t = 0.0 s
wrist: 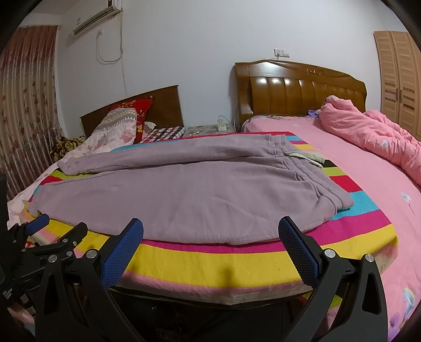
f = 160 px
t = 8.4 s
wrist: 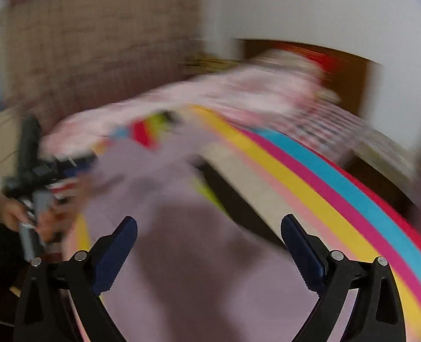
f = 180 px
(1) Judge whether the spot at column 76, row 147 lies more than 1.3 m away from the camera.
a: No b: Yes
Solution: a
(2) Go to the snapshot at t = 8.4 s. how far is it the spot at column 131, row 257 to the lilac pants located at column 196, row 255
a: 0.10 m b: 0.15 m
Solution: a
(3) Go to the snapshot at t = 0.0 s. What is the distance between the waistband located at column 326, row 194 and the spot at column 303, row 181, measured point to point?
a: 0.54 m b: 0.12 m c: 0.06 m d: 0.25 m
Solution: c
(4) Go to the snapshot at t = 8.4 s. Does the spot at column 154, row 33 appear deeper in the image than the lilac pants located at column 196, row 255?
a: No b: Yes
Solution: b
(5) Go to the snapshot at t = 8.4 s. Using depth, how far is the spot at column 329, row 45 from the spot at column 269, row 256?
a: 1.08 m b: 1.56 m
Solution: b
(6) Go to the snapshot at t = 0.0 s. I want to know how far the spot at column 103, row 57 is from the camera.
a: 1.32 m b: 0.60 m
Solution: a
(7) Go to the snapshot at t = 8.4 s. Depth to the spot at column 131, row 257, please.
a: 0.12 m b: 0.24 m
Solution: b
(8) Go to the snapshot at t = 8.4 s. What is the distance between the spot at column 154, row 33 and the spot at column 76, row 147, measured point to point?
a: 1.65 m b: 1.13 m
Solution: a
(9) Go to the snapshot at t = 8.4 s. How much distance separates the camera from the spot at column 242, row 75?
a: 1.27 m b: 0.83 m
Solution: a
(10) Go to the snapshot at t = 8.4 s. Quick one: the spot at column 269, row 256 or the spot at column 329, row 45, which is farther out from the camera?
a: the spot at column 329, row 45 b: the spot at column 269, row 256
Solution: a
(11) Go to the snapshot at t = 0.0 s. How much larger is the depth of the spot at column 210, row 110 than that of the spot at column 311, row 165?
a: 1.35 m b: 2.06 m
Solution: a
